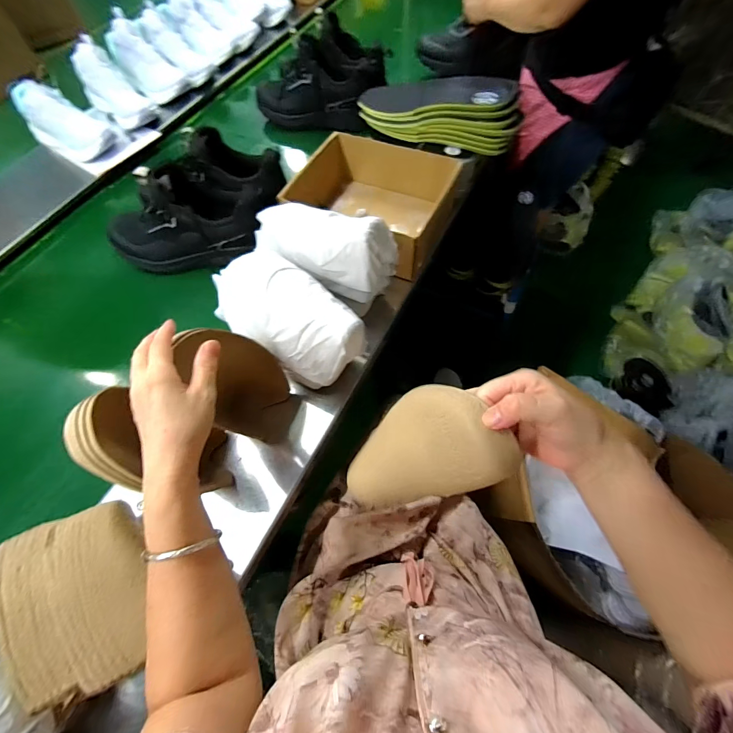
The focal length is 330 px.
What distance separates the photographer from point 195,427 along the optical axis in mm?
295

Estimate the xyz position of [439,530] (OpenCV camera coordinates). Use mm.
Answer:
(122, 275, 559)

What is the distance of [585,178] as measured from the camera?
133.8 centimetres

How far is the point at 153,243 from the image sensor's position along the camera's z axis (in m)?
0.639

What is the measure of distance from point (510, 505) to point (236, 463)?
58.3cm

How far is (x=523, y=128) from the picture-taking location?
0.825 meters

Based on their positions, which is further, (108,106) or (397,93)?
(108,106)

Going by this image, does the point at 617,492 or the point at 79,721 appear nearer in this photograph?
the point at 617,492

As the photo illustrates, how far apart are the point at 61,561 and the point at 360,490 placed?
12.24 inches

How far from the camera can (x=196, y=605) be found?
28.0cm

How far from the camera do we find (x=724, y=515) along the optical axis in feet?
2.239

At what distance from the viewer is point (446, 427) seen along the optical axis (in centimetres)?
29.1

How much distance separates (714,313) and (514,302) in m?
0.623

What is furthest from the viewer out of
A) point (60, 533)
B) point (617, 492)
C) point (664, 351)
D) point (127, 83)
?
point (664, 351)

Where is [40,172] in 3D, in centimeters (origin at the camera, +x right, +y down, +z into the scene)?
(-80.4, -48.0, 82.7)

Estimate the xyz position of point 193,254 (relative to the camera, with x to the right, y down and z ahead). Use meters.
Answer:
(-0.327, -0.212, 0.632)

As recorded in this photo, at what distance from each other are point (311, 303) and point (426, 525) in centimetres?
40.1

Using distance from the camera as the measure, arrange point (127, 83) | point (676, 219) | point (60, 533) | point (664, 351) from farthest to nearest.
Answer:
point (676, 219), point (664, 351), point (127, 83), point (60, 533)

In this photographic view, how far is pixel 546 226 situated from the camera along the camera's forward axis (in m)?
1.390

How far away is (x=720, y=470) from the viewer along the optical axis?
27.56 inches

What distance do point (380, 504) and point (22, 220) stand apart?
1.061 metres

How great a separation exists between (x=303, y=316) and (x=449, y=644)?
1.183 ft

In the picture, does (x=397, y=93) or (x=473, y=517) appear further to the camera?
(x=397, y=93)
